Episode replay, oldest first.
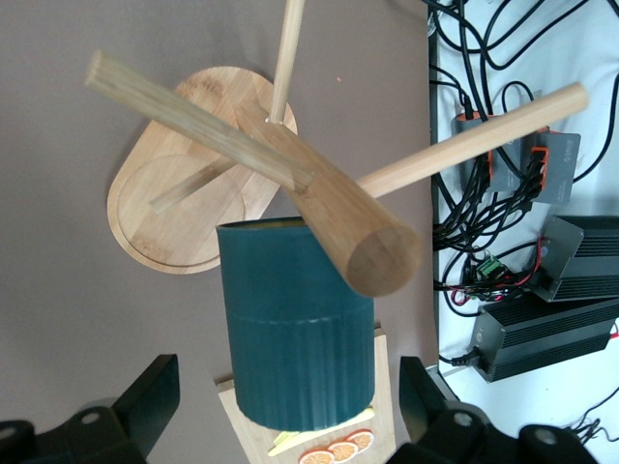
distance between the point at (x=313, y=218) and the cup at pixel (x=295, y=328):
0.056 metres.
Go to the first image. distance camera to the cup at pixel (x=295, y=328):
0.161 metres.
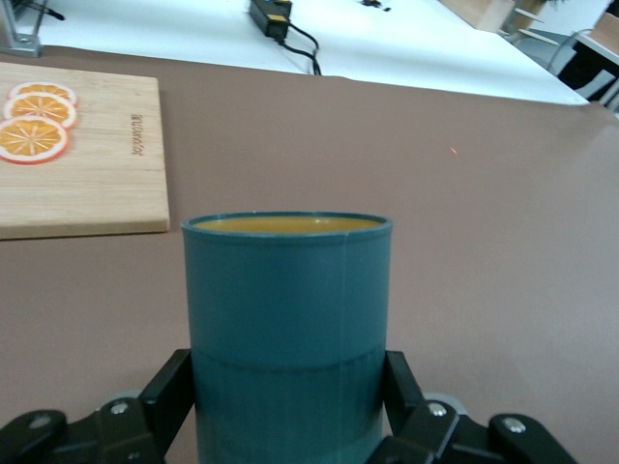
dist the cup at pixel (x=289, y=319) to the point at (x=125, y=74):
0.445 metres.
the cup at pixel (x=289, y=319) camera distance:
0.114 metres.
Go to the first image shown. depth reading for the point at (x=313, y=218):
0.128 metres.
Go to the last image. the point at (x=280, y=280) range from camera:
0.112 metres.
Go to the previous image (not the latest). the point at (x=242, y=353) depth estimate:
0.176 metres.
